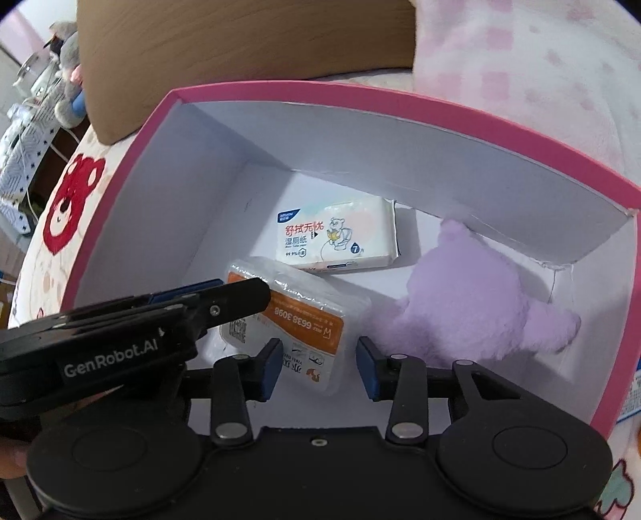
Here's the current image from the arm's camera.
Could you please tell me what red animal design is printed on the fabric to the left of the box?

The fabric has a red bear printed on it.

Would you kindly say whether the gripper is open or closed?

The gripper is open, with a gap between its two jaws.

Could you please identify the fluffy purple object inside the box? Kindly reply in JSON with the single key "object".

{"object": "plush toy"}

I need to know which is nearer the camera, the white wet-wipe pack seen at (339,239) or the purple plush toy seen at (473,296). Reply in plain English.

Comparing the white wet-wipe pack seen at (339,239) and the purple plush toy seen at (473,296), the smaller distance from the camera belongs to the purple plush toy.

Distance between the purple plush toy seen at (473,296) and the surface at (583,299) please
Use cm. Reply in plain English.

The distance separating the purple plush toy seen at (473,296) and the surface at (583,299) is roughly 6.1 cm.

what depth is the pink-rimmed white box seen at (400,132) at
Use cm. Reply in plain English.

The pink-rimmed white box seen at (400,132) appears at a camera distance of 11.8 cm.

